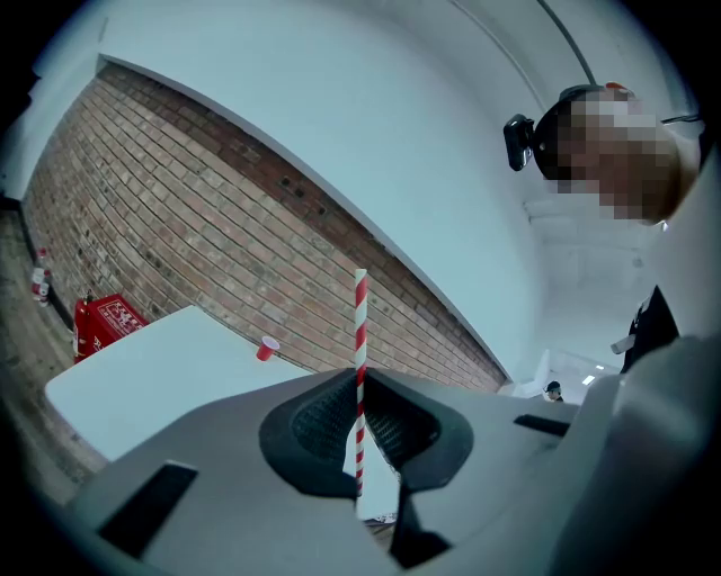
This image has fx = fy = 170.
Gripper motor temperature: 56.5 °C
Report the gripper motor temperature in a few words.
It is 56.5 °C.
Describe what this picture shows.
A fisheye view from a gripper shows its jaws around a striped straw, with a white table, a small cup, a brick wall and a person wearing a head-mounted device in the room.
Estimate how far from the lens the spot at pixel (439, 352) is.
It's roughly 116.2 cm from the lens.
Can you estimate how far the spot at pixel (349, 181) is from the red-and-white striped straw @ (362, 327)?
About 67.0 cm apart.
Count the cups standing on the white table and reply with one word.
One
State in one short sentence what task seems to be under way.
The gripper seems to be moving a striped straw, perhaps to put it in a cup.
